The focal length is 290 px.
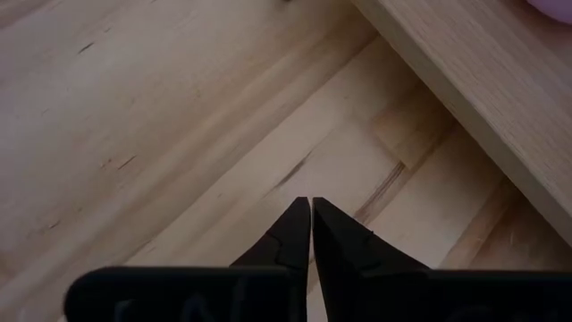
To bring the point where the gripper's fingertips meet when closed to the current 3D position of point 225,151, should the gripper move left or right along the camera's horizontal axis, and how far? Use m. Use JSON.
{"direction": "left", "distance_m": 0.040}

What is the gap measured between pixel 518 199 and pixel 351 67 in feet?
0.411

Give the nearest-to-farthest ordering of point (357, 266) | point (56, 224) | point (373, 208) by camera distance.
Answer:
point (357, 266) → point (56, 224) → point (373, 208)

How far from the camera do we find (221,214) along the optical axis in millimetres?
132

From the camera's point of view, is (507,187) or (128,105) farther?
(507,187)

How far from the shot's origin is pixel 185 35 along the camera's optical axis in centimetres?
14.2

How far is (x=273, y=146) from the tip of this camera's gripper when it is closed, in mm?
46

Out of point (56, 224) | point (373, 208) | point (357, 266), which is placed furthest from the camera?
point (373, 208)

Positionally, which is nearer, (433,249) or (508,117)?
(508,117)

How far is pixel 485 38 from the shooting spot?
4.93 inches

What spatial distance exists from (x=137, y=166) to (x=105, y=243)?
0.113ft

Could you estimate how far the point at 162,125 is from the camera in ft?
0.436

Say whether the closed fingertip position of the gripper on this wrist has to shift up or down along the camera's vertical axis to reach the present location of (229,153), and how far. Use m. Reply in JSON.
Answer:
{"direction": "up", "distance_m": 0.024}

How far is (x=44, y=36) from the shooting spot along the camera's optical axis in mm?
129

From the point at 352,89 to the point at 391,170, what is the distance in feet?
0.157

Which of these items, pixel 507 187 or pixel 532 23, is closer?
pixel 532 23

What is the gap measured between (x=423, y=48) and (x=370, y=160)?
0.191ft

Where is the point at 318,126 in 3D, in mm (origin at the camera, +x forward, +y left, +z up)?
(149, -16, 19)

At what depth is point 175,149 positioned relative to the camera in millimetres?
133

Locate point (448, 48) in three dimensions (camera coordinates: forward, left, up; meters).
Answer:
(0.120, -0.067, 0.048)

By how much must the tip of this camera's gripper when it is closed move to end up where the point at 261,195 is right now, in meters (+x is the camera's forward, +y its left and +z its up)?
(0.028, 0.023, 0.004)

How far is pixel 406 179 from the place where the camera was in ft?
0.508

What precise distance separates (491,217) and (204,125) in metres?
0.164

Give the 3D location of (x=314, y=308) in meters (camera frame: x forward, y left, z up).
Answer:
(0.135, -0.012, -0.067)

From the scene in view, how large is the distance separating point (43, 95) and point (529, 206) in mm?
259

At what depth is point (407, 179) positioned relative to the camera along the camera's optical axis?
155 millimetres

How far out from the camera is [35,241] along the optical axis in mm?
116
